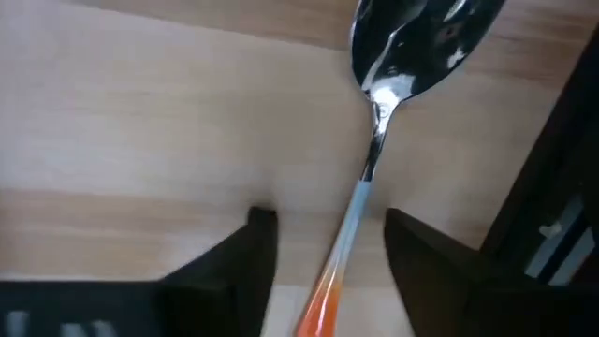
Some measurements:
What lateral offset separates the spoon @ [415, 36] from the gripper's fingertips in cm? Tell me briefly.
Probably 1.9 centimetres right.
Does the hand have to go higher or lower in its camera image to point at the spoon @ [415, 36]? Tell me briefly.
Move up in the image.
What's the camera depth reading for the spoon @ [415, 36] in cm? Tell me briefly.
I'd say 7.9 centimetres.
